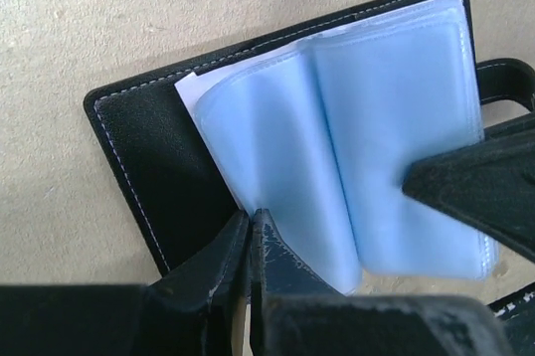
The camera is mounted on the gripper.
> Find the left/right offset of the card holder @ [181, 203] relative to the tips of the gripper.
25 millimeters left
